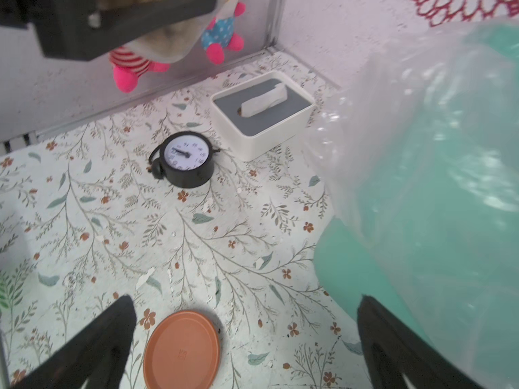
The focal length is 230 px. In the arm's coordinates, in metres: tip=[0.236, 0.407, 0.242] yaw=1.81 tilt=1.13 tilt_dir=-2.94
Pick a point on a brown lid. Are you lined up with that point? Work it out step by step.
Brown lid: pixel (182, 348)
Going straight down, the gripper lands at: (235, 350)
Offset right in the picture ~ -0.059 m
Offset up in the picture ~ 0.000 m
Picture right, in the arm's axes = (cos(yaw), sin(yaw)) = (cos(1.81), sin(1.81)) = (-0.237, 0.972)
Picture up, in the arm's axes = (-sin(yaw), cos(yaw)) = (-0.972, -0.237)
Move = offset right * picture right + offset up * picture up = -0.059 * (-0.237, 0.972) + 0.000 * (-0.972, -0.237) = (0.014, -0.057) m
New position = tip + move = (0.236, 0.407) + (0.014, -0.057) = (0.250, 0.350) m
Distance to move = sqrt(0.014**2 + (-0.057)**2) = 0.059 m
Lined up (within 0.02 m)? 0.059 >= 0.02, so no
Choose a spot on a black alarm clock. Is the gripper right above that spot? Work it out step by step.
Black alarm clock: pixel (182, 164)
Going straight down, the gripper lands at: (235, 350)
Offset right in the picture ~ -0.093 m
Offset up in the picture ~ 0.222 m
Picture right, in the arm's axes = (cos(yaw), sin(yaw)) = (cos(1.81), sin(1.81)) = (-0.237, 0.972)
Picture up, in the arm's axes = (-sin(yaw), cos(yaw)) = (-0.972, -0.237)
Move = offset right * picture right + offset up * picture up = -0.093 * (-0.237, 0.972) + 0.222 * (-0.972, -0.237) = (-0.194, -0.143) m
New position = tip + move = (0.236, 0.407) + (-0.194, -0.143) = (0.042, 0.264) m
Distance to move = sqrt((-0.194)**2 + (-0.143)**2) = 0.241 m
Lined up (within 0.02 m)? 0.241 >= 0.02, so no
